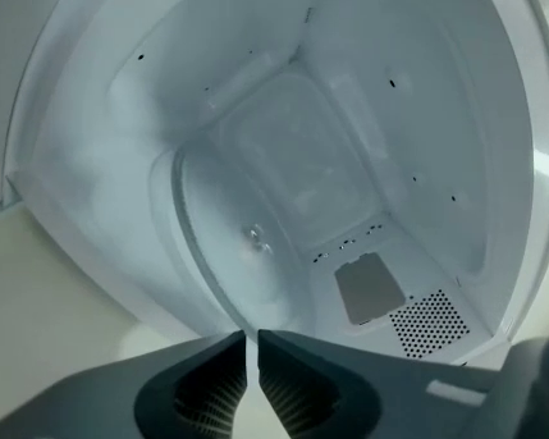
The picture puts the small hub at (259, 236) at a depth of twenty-four centimetres.
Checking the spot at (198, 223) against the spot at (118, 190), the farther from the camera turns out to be the spot at (198, 223).
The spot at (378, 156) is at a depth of twenty-five centimetres.
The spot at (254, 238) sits twenty-two centimetres from the camera.
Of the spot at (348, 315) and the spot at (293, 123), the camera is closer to the spot at (348, 315).
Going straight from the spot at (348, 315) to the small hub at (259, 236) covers fourteen centimetres.
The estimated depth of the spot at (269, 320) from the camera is sixteen centimetres.
